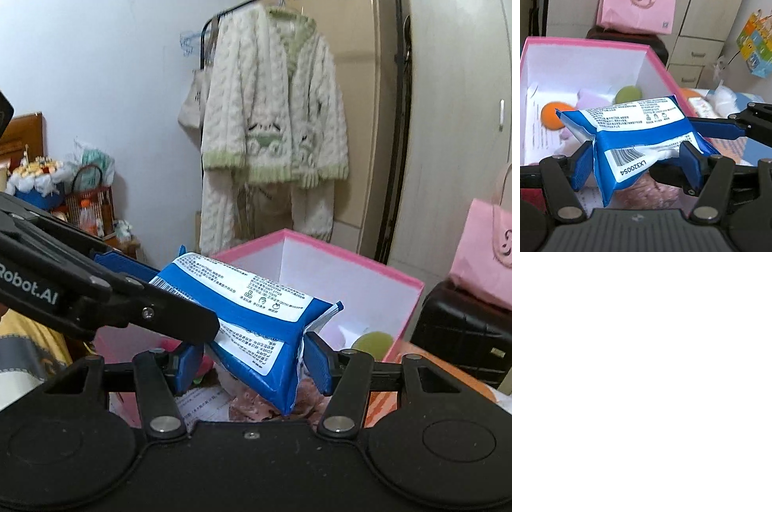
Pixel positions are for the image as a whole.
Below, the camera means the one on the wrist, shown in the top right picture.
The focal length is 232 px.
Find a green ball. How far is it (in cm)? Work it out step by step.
Position in the image: (629, 94)
Endpoints: (615, 96), (641, 91)
Apparent size = sqrt((641 - 615)**2 + (96 - 91)**2) = 26 px
True size ~ 4.6 cm
Depth = focal length * true size / apparent size = 232 * 4.6 / 26 = 41.0 cm
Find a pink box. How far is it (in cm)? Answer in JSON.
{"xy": [584, 41], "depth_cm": 35.0}
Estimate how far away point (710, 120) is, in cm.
19.7
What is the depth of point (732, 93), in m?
0.45
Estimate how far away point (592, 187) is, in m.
0.27
